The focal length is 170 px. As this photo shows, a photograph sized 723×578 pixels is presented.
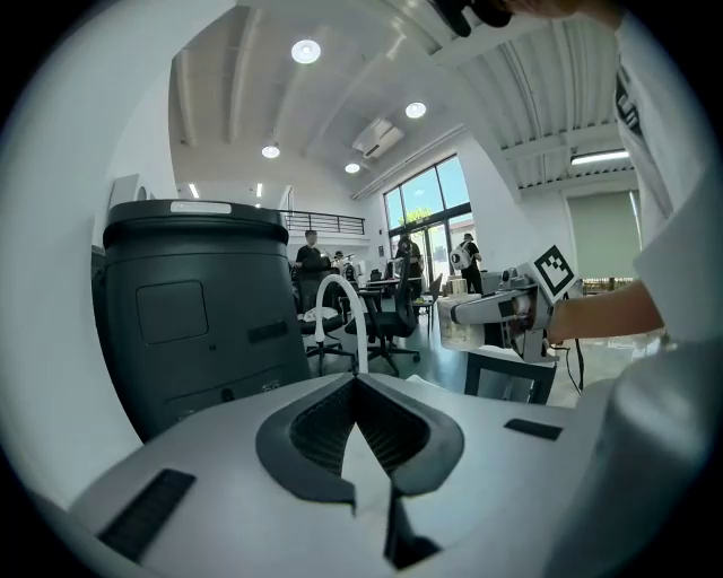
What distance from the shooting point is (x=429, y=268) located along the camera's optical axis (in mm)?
4564

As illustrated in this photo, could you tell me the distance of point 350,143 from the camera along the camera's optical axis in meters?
4.186

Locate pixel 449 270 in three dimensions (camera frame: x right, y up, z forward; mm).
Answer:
(2375, 492, 4118)

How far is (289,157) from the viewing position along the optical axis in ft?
14.340

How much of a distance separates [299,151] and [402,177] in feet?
10.851

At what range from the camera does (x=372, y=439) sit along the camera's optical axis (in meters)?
0.083

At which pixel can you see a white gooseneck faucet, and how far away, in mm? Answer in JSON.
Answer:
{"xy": [360, 329], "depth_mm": 220}

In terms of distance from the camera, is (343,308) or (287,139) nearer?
(343,308)

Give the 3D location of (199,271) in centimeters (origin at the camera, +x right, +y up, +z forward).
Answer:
(-31.5, 3.5, 26.7)

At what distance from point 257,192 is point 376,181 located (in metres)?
3.696

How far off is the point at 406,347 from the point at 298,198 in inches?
206.26

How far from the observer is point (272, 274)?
0.400m

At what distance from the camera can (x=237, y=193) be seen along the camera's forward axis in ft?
13.275

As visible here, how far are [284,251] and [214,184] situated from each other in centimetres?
568.0

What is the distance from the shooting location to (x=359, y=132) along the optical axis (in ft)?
12.483

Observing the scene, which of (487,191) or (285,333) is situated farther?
(487,191)

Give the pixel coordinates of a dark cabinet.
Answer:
[192,305]

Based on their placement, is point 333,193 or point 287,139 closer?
point 287,139

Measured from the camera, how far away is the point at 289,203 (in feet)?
15.648
